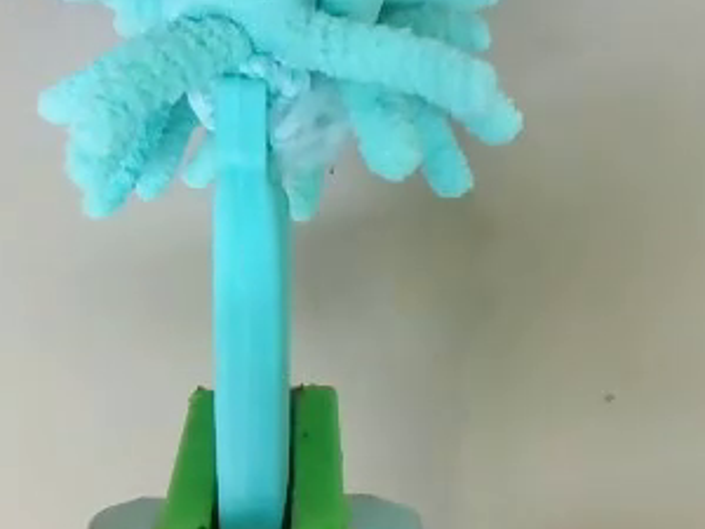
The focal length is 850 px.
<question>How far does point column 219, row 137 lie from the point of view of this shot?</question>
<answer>approximately 10.3 centimeters</answer>
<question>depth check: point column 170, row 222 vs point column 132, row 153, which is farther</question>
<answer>point column 170, row 222</answer>
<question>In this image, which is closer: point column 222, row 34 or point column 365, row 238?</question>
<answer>point column 222, row 34</answer>
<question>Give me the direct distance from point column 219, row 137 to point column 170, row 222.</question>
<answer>approximately 13.9 centimeters</answer>
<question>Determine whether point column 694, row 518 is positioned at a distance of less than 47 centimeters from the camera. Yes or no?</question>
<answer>yes</answer>
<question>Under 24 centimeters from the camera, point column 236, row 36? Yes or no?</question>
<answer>yes</answer>
